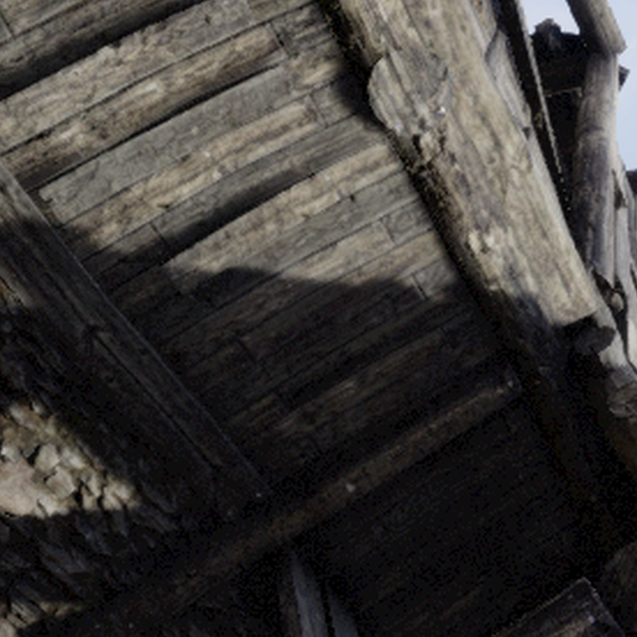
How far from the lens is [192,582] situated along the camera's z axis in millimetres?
5557

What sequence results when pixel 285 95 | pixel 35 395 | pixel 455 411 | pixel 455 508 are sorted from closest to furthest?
pixel 285 95 < pixel 35 395 < pixel 455 411 < pixel 455 508

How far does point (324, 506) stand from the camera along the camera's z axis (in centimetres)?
558

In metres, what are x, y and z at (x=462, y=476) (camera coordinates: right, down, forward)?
(1.19, 1.28, 5.90)

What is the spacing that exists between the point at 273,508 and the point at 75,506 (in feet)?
4.47

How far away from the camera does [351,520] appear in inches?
228

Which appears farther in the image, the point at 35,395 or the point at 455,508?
the point at 455,508

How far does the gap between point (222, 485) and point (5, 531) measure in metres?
1.41

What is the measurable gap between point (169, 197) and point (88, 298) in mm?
783

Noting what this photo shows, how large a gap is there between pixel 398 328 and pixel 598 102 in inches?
179

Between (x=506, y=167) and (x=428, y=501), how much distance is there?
2.72m

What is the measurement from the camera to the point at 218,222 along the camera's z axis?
4.74 metres

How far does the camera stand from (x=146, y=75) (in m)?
4.29

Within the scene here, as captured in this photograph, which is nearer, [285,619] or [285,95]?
[285,95]

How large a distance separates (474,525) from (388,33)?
3924 mm

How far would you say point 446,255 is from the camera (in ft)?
17.1

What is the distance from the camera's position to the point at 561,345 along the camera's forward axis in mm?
5591

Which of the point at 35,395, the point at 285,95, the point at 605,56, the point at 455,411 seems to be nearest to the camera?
the point at 285,95

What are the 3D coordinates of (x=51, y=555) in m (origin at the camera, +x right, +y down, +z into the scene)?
(-1.78, 1.61, 5.27)

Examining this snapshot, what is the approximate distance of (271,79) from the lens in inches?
176

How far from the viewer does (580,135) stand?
24.9 feet

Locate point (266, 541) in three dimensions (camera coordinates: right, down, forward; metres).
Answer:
(-0.36, 1.65, 5.58)
